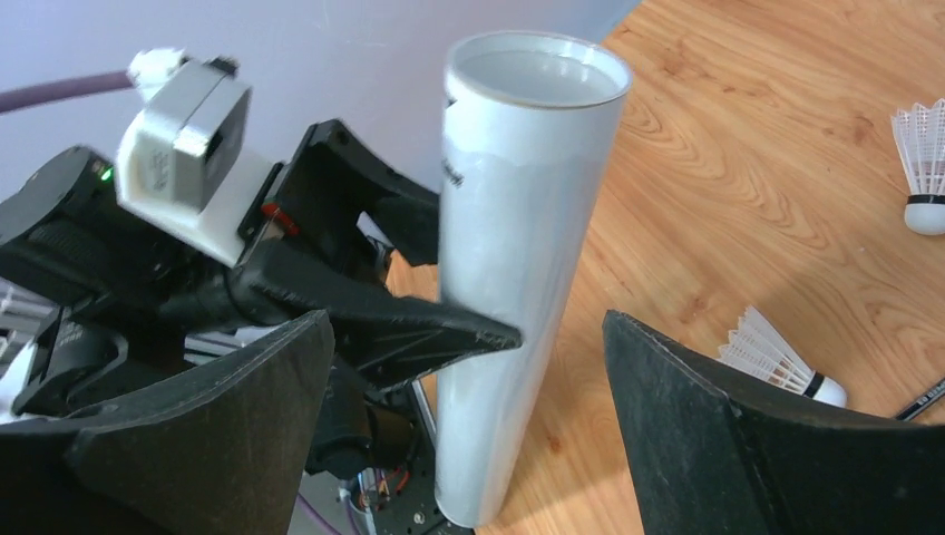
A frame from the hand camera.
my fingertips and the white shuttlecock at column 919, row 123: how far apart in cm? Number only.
34.7

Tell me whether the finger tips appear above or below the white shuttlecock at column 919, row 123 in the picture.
Below.

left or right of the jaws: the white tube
right

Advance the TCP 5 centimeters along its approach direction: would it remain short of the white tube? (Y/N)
Y.

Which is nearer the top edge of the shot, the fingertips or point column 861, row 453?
The fingertips.

